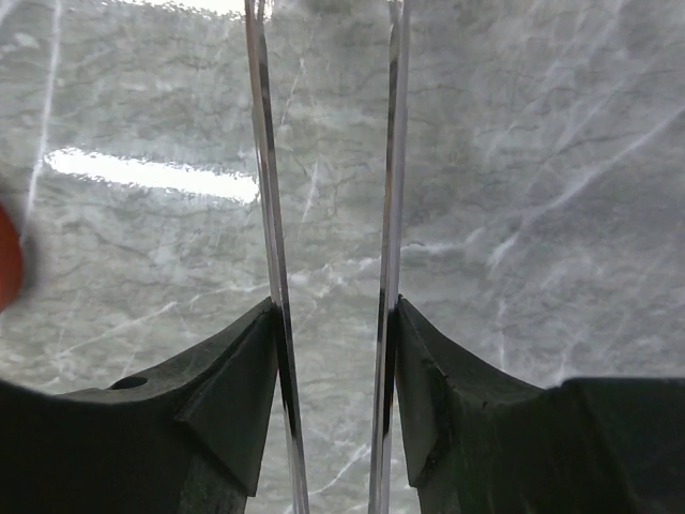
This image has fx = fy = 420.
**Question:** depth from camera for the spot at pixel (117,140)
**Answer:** Approximately 19.2 cm

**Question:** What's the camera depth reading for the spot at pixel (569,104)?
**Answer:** Approximately 17.2 cm

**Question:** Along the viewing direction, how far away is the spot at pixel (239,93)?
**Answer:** Approximately 17.9 cm

